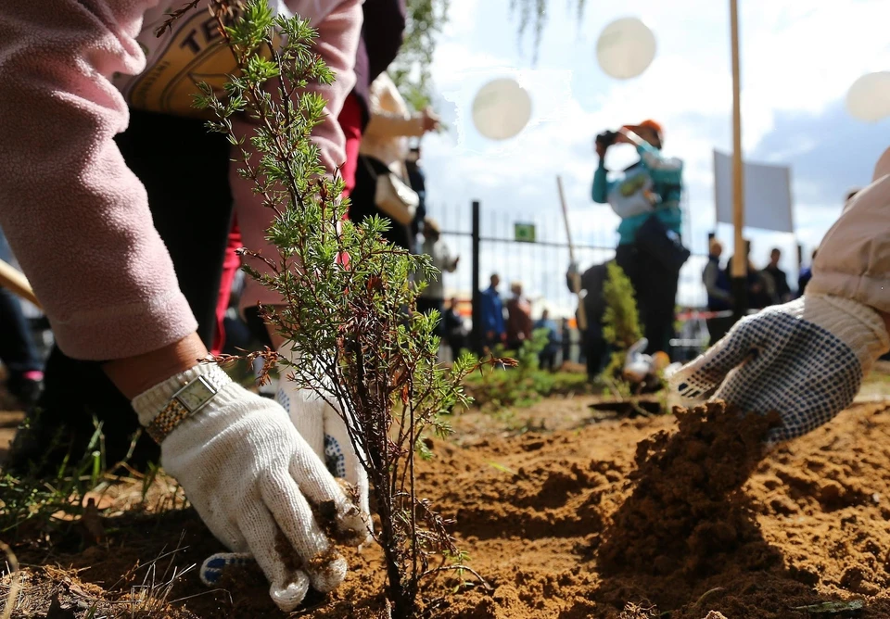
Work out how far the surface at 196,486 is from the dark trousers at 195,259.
53.1 centimetres

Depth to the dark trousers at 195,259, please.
149.1 centimetres

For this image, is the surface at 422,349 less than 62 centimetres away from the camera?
nope

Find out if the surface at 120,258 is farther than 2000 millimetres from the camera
nope

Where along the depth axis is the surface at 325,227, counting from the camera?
95.7 centimetres

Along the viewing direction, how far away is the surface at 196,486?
106.6 centimetres

